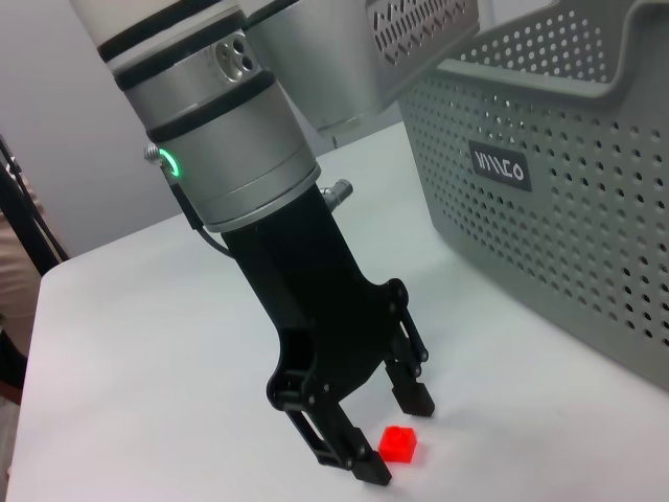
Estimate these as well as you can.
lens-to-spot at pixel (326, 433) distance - 28.1 cm
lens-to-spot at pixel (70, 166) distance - 82.0 cm
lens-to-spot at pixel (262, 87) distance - 24.1 cm
